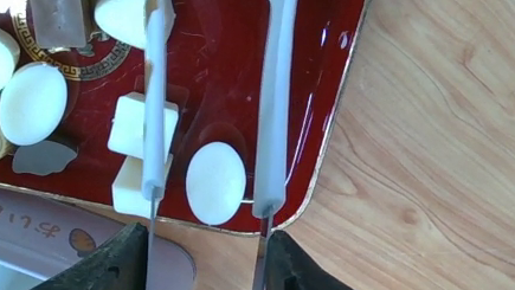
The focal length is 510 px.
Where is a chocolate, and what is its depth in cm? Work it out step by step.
Pixel: (33, 103)
Opposite edges: (19, 144), (46, 63)
Span in pixels = √((46 - 19)² + (144 - 63)²) = 85 px
True span ≈ 4.0 cm
Depth = focal length · true span / span in pixels = 510 · 4.0 / 85 = 24.0 cm
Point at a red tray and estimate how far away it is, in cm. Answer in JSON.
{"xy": [338, 36], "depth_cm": 21.5}
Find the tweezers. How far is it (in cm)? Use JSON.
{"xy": [277, 71], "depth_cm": 15.3}
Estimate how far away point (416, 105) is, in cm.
23.3
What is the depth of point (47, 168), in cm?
24.4
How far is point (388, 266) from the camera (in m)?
0.27
